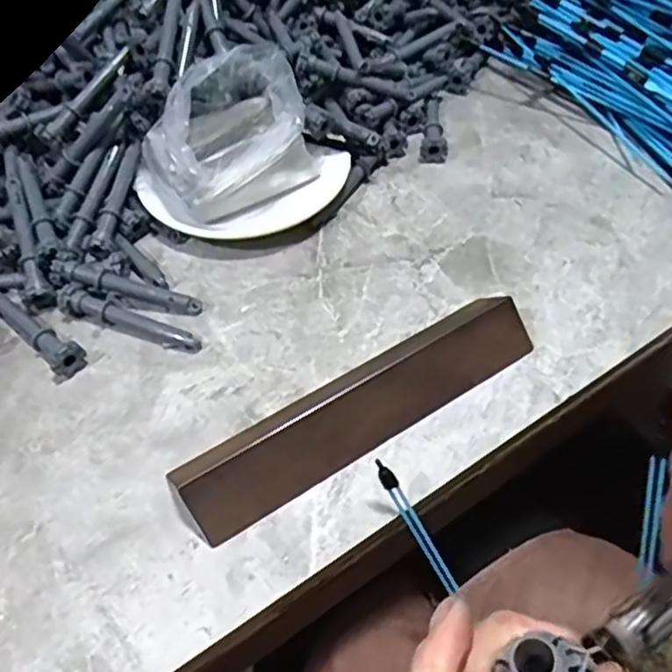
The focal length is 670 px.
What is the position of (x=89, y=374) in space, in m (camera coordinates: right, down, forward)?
(-0.150, 0.023, 0.405)

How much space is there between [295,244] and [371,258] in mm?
56

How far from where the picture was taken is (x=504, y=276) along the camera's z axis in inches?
17.35

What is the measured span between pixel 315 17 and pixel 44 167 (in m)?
0.260

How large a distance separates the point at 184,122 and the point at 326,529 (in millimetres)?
284

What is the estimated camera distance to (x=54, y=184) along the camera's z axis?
1.561 feet

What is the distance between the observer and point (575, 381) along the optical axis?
0.386 metres

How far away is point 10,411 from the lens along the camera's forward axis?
391 mm

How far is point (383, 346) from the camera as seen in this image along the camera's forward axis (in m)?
0.411

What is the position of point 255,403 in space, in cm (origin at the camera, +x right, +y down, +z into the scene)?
(-4.7, 3.9, 38.7)

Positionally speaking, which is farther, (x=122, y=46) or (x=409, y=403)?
(x=122, y=46)

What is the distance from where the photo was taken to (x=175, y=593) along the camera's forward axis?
1.056 ft

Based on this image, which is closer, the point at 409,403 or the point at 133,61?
the point at 409,403

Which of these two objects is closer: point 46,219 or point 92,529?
point 92,529

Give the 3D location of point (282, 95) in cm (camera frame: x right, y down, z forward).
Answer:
(-3.9, -17.4, 48.3)

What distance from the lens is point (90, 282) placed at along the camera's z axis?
429 mm

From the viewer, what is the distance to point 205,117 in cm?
48.2

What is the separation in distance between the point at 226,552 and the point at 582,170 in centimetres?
38.4

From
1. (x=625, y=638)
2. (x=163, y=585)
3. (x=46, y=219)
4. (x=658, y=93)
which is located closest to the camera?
(x=625, y=638)

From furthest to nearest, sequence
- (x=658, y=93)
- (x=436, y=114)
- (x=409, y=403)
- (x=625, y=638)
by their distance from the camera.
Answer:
1. (x=436, y=114)
2. (x=658, y=93)
3. (x=409, y=403)
4. (x=625, y=638)

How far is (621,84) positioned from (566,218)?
0.419 ft

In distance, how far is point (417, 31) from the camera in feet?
1.923

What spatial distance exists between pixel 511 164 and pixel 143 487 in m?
0.356
